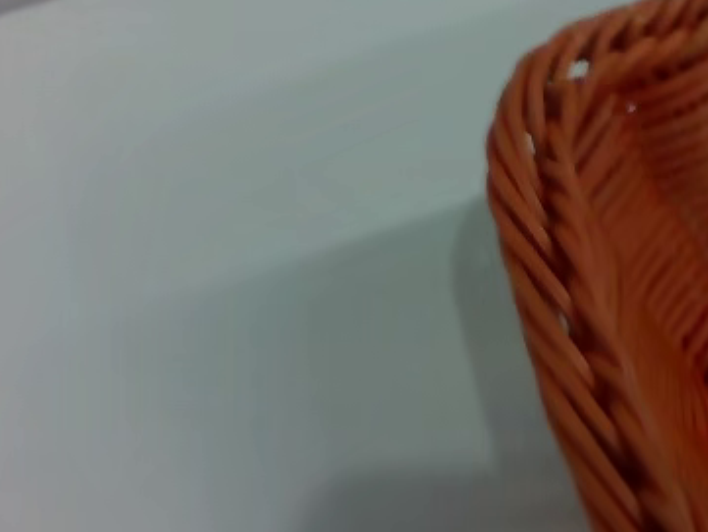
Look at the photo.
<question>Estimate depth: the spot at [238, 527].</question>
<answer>13.6 inches</answer>
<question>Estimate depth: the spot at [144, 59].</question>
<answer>16.8 inches</answer>
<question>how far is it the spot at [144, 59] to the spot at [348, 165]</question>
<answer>3.5 inches</answer>
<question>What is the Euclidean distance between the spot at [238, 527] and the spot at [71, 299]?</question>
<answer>3.8 inches</answer>
